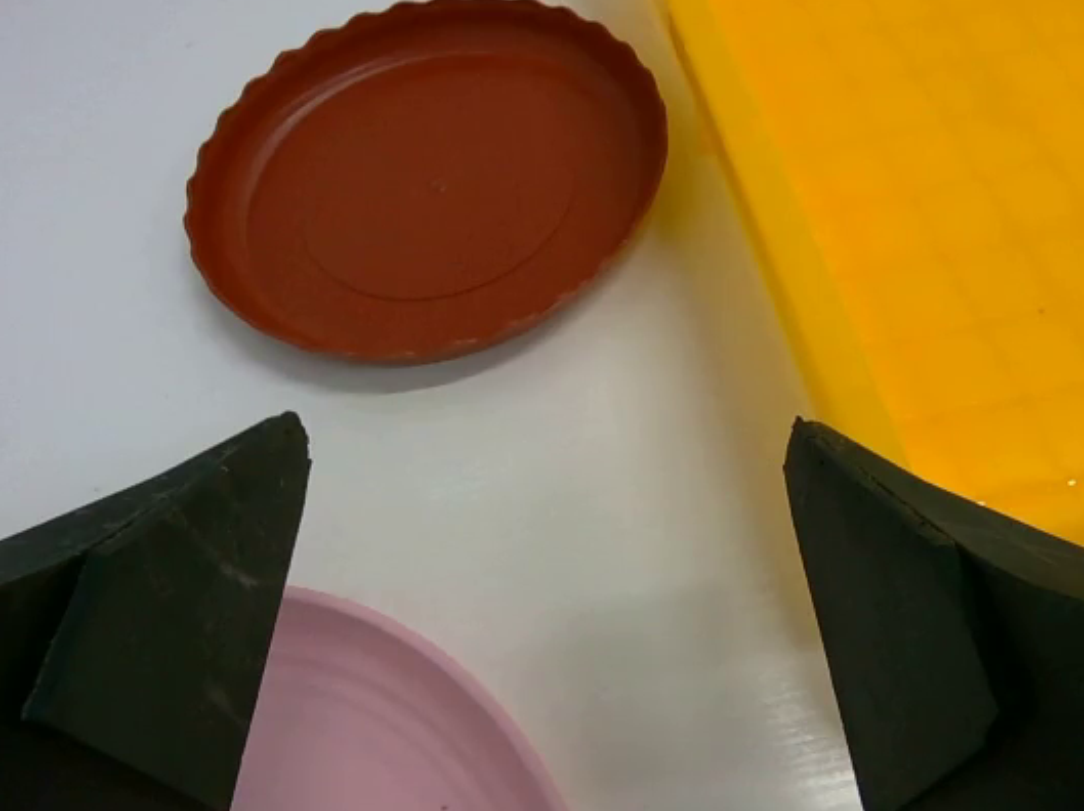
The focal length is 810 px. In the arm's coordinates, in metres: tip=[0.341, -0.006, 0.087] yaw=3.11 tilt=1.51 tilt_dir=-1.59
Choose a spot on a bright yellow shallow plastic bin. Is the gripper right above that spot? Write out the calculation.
Bright yellow shallow plastic bin: pixel (957, 58)
Spot straight below the gripper: (599, 591)
Error right in the image ≈ 0.143 m
Error up in the image ≈ 0.195 m
Image right, in the arm's axes = (cos(yaw), sin(yaw)) = (cos(3.11), sin(3.11)) = (-1.000, 0.032)
Image up, in the arm's axes = (-sin(yaw), cos(yaw)) = (-0.032, -1.000)
Move = error right · image right + error up · image up = 0.143 · (-1.000, 0.032) + 0.195 · (-0.032, -1.000) = (-0.149, -0.190) m
Goal = tip + move = (0.341, -0.006) + (-0.149, -0.190) = (0.192, -0.196) m
Length of the move = √((-0.149)² + (-0.190)²) = 0.241 m
Lined up (within 0.02 m)? 0.241 ≥ 0.02, so no
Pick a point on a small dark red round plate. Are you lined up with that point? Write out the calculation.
Small dark red round plate: pixel (439, 168)
Spot straight below the gripper: (599, 591)
Error right in the image ≈ -0.058 m
Error up in the image ≈ 0.163 m
Image right, in the arm's axes = (cos(yaw), sin(yaw)) = (cos(3.11), sin(3.11)) = (-1.000, 0.032)
Image up, in the arm's axes = (-sin(yaw), cos(yaw)) = (-0.032, -1.000)
Move = error right · image right + error up · image up = -0.058 · (-1.000, 0.032) + 0.163 · (-0.032, -1.000) = (0.053, -0.165) m
Goal = tip + move = (0.341, -0.006) + (0.053, -0.165) = (0.394, -0.171) m
Length of the move = √(0.053² + (-0.165)²) = 0.173 m
Lined up (within 0.02 m)? 0.173 ≥ 0.02, so no
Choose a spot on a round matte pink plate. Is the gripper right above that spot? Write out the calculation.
Round matte pink plate: pixel (376, 734)
Spot straight below the gripper: (599, 591)
Error right in the image ≈ -0.057 m
Error up in the image ≈ -0.033 m
Image right, in the arm's axes = (cos(yaw), sin(yaw)) = (cos(3.11), sin(3.11)) = (-1.000, 0.032)
Image up, in the arm's axes = (-sin(yaw), cos(yaw)) = (-0.032, -1.000)
Move = error right · image right + error up · image up = -0.057 · (-1.000, 0.032) + (-0.033) · (-0.032, -1.000) = (0.058, 0.031) m
Goal = tip + move = (0.341, -0.006) + (0.058, 0.031) = (0.399, 0.025) m
Length of the move = √(0.058² + 0.031²) = 0.066 m
Lined up (within 0.02 m)? 0.066 ≥ 0.02, so no
